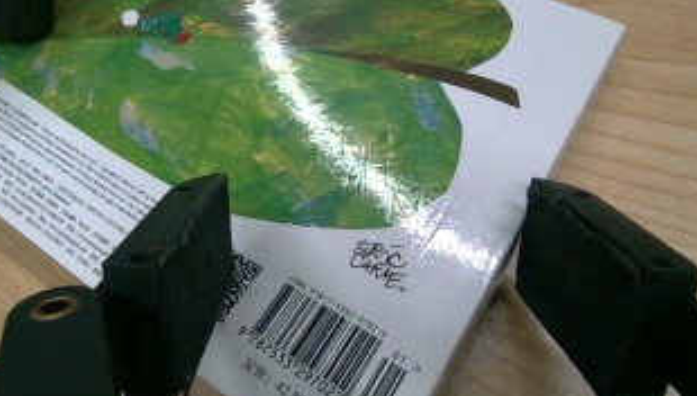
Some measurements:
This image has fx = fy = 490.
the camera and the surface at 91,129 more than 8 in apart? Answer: No
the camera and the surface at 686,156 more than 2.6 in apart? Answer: Yes
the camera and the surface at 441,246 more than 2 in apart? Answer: Yes
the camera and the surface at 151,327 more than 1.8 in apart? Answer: Yes
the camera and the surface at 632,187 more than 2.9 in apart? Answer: Yes
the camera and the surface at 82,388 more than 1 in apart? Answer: Yes
